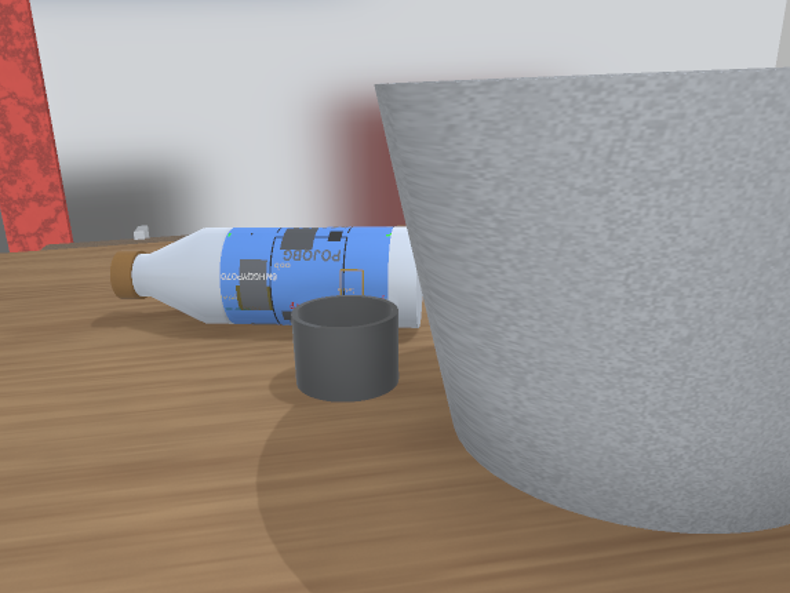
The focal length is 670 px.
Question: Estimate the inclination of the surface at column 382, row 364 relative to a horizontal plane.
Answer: 90°.

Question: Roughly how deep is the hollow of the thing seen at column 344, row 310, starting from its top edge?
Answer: 0.030 m.

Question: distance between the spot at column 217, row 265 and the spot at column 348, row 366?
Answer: 0.120 m.

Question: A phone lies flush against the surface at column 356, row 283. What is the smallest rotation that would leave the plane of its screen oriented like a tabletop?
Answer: 81°.

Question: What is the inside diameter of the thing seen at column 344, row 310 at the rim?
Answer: 0.045 m.

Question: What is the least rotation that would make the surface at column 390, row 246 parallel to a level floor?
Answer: 37°.

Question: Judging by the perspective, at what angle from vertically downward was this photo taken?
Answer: 73°.

